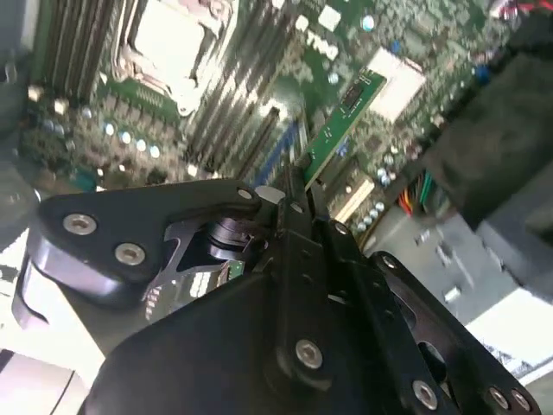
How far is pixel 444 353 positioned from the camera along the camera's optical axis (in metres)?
0.096

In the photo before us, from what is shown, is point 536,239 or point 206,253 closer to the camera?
point 206,253

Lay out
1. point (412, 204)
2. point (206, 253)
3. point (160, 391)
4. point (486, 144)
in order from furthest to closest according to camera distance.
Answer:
point (412, 204)
point (486, 144)
point (206, 253)
point (160, 391)

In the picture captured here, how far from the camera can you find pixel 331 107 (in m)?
0.280

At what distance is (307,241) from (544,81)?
19.7 centimetres

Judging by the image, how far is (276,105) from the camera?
28.0 centimetres

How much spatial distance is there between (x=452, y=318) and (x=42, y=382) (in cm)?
173.0

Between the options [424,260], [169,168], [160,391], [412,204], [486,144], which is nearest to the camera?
[160,391]

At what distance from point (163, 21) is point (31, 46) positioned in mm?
109

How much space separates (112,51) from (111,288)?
25.0cm

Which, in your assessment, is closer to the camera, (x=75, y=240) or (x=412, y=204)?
(x=75, y=240)

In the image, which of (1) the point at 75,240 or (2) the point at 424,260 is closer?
(1) the point at 75,240

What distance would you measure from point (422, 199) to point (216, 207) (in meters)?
0.217

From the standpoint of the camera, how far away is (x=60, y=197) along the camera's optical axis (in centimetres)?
7.7

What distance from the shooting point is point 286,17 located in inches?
9.54

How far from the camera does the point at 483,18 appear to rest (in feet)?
0.789

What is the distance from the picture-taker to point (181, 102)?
0.278 metres

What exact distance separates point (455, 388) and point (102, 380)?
84 mm

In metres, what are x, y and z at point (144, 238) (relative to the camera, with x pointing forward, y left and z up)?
(0.079, 0.030, -0.008)

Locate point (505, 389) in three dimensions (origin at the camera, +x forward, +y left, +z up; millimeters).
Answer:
(84, -57, -46)

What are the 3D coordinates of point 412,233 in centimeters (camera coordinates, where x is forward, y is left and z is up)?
(28.6, -11.5, -2.4)

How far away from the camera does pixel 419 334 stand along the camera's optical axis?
4.09 inches

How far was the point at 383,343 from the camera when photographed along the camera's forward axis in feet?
0.247
